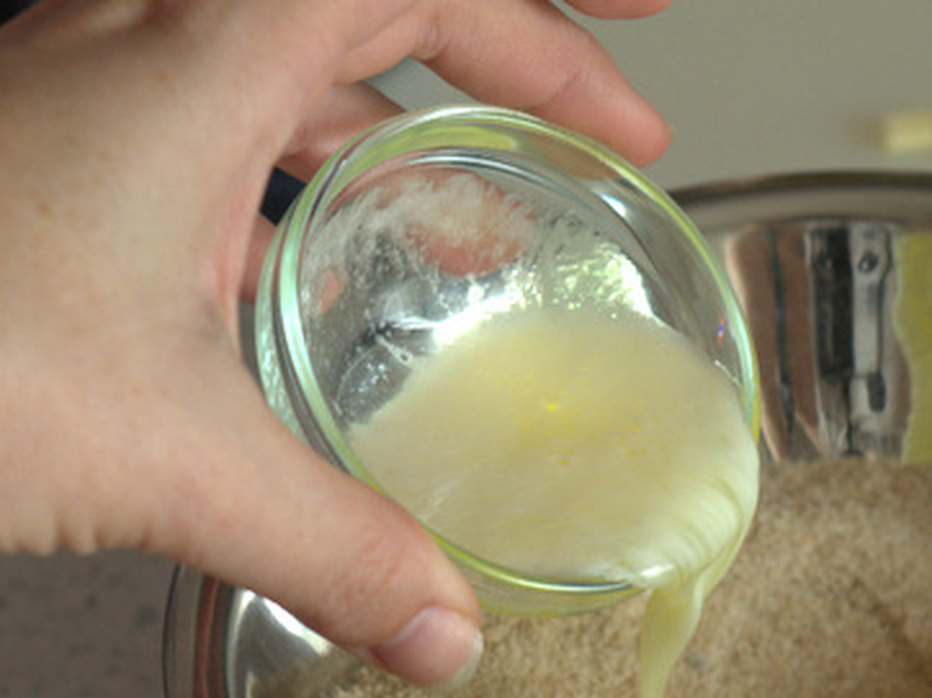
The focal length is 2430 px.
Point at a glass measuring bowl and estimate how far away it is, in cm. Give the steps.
Location: (467, 271)
Endpoints: (256, 307), (719, 266)
Size in the image = √((719 - 256)² + (307 - 266)²) = 465 px
Actual size ≈ 6.9 cm
Depth = focal length × actual size / size in the image = 2430 × 6.9 / 465 = 36.1 cm
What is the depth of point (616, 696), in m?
0.410
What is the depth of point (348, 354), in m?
0.351
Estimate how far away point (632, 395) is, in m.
0.365
